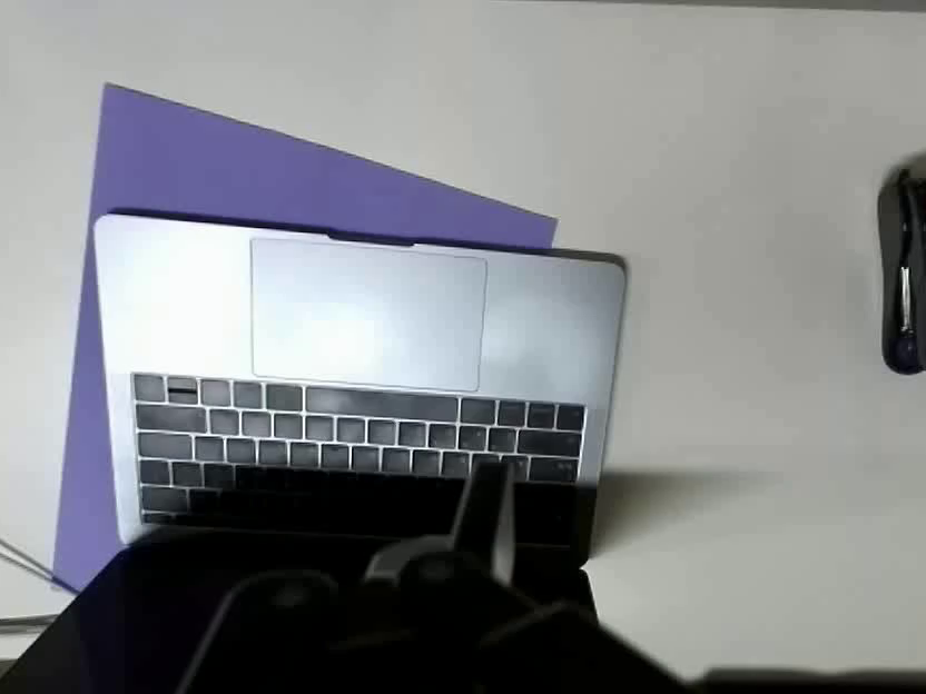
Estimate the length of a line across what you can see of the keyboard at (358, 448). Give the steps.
Actual span ≈ 27.6 cm
Edge pixels: (137, 448), (581, 448)
Span in pixels = 581 - 137 = 444 px
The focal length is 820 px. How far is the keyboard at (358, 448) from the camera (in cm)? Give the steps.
Depth = focal length × actual span / span in pixels = 820 × 27.6 / 444 = 51.0 cm
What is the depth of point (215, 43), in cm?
44.0
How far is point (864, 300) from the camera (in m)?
0.533
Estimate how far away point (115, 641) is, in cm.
43.1
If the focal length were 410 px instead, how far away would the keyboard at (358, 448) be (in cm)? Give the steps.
Depth = focal length × actual span / span in pixels = 410 × 27.6 / 444 = 25.5 cm
